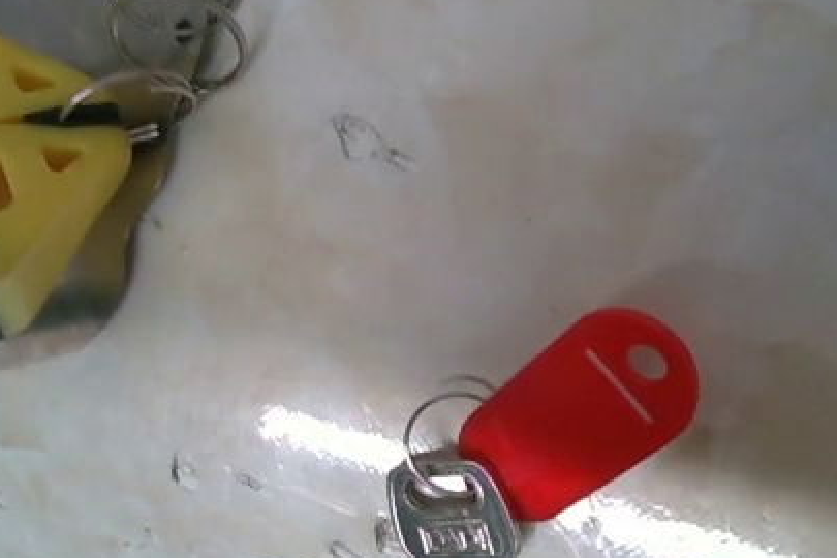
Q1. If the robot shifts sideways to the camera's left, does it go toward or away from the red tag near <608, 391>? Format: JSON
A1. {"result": "away from"}

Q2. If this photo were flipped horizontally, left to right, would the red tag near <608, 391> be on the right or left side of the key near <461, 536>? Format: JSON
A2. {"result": "left"}

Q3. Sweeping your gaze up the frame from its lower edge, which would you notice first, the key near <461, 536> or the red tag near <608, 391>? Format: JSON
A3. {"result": "the key"}

